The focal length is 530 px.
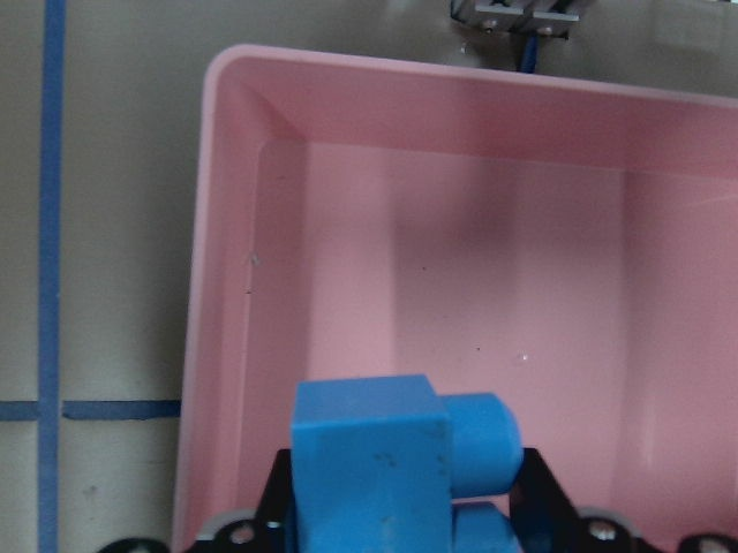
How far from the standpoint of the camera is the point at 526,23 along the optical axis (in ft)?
0.92

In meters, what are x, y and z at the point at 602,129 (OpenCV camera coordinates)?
(0.103, -0.067, 0.239)

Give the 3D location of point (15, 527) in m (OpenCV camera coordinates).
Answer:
(-0.187, 0.131, 0.279)

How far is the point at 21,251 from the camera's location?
10.74 inches

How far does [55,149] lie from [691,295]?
36.3 cm

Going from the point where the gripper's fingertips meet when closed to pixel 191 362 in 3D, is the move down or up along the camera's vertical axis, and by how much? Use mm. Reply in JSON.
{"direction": "up", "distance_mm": 29}

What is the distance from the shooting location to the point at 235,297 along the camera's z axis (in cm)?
25.5

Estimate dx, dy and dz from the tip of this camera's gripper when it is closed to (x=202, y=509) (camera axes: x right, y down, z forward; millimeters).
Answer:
(-78, 32, 46)

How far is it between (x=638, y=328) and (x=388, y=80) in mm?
217

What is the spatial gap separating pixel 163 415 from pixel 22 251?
0.11 metres

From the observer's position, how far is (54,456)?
0.28 meters

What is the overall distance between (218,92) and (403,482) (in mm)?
140

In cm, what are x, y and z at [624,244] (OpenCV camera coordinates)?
(14.7, -2.0, 31.1)

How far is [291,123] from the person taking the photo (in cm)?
25.6

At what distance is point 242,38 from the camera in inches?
11.03

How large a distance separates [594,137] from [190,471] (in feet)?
0.74

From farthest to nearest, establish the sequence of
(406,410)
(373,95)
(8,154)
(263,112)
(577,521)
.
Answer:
1. (8,154)
2. (263,112)
3. (373,95)
4. (406,410)
5. (577,521)

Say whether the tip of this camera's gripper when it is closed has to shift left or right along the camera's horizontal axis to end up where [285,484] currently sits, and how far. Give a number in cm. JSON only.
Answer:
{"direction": "left", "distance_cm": 3.4}

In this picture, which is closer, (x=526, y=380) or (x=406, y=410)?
(x=406, y=410)

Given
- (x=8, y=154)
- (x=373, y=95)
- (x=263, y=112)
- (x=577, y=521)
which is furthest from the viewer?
(x=8, y=154)

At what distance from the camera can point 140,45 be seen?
10.79 inches

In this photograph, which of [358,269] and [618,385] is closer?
[358,269]

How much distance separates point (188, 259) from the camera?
282mm

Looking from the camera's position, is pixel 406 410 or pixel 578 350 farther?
pixel 578 350

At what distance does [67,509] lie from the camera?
11.10 inches

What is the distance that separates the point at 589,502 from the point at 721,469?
88mm

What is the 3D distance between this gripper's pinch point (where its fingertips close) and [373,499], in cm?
2.4
